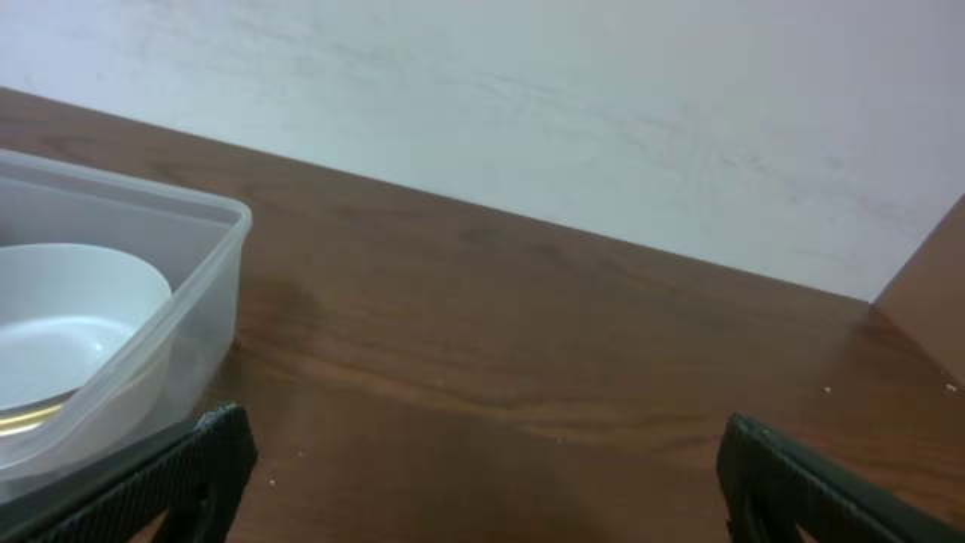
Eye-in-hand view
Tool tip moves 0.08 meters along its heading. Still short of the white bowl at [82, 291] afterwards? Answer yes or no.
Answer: Yes
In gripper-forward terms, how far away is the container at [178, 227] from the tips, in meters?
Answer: Approximately 0.193 meters
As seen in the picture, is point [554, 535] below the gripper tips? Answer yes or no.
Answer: Yes
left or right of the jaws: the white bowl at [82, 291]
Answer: Left
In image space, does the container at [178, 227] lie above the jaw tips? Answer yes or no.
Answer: Yes
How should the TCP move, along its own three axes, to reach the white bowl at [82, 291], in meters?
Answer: Left: 0.220 meters, down: 0.051 meters, forward: 0.165 meters
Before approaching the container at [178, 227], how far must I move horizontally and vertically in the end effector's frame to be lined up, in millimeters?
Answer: Left: 175 millimeters, down: 23 millimeters
